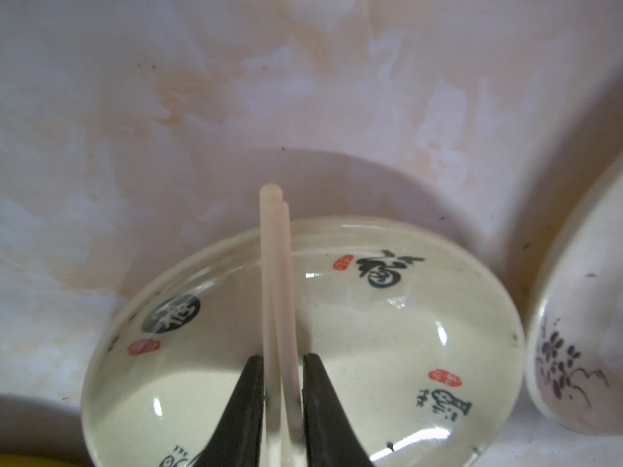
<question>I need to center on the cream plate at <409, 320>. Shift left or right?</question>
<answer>right</answer>
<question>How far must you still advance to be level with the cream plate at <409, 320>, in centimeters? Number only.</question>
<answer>0.9</answer>
